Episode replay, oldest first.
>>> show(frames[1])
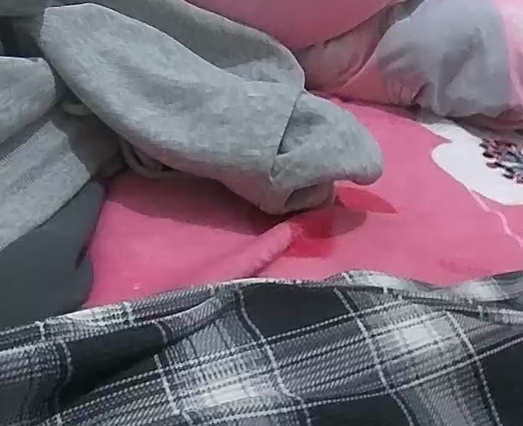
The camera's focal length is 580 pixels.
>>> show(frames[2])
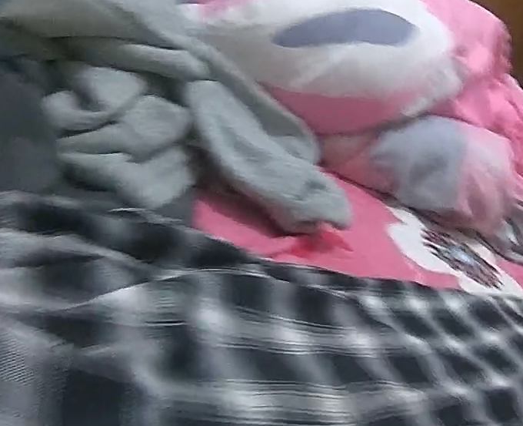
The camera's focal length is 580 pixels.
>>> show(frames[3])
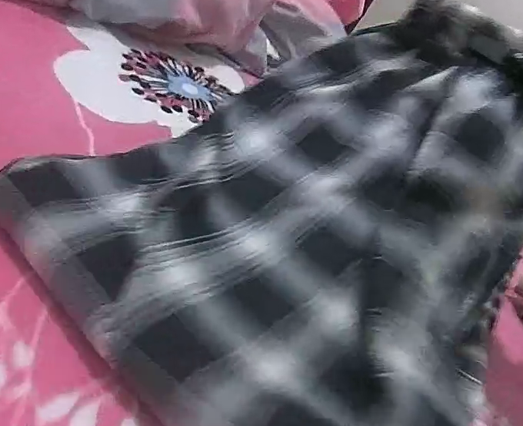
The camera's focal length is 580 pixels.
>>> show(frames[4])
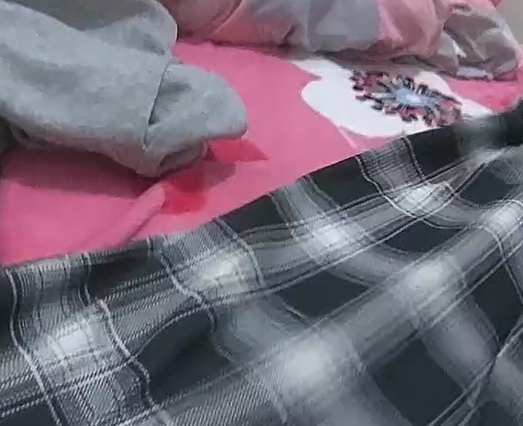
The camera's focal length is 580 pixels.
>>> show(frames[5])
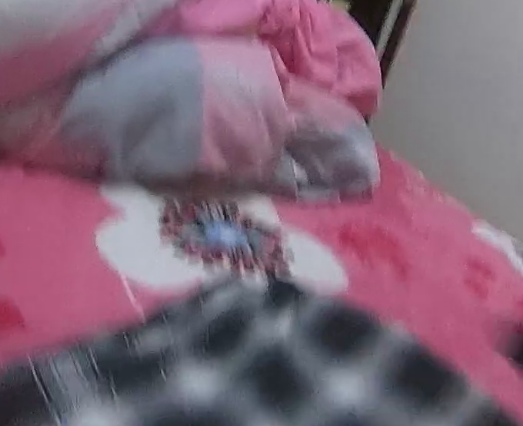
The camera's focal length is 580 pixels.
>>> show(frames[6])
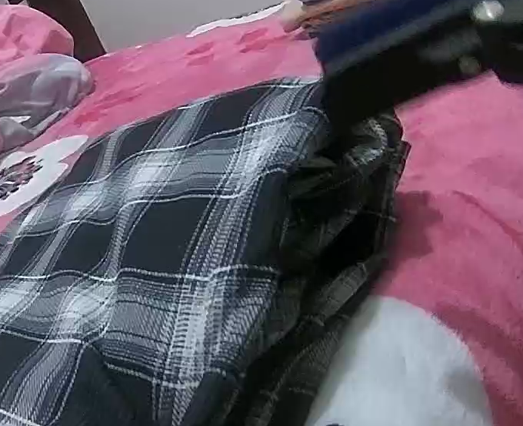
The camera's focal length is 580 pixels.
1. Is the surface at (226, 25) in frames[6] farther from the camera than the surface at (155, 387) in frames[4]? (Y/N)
Y
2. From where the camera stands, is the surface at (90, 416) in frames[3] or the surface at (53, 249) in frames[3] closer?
the surface at (90, 416) in frames[3]
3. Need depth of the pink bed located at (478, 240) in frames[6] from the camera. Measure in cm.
approximately 21.2 centimeters
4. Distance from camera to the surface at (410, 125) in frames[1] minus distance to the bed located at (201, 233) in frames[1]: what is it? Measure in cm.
approximately 23.9 centimeters
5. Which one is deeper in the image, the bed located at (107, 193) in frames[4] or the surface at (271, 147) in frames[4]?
the surface at (271, 147) in frames[4]
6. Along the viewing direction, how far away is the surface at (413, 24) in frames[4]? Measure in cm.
approximately 56.9 centimeters
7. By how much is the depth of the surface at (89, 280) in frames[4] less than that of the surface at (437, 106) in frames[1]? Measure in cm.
32.5 centimeters
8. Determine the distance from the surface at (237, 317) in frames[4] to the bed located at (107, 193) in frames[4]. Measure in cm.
approximately 12.5 centimeters
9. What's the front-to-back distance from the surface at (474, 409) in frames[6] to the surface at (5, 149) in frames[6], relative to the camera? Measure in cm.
approximately 53.5 centimeters
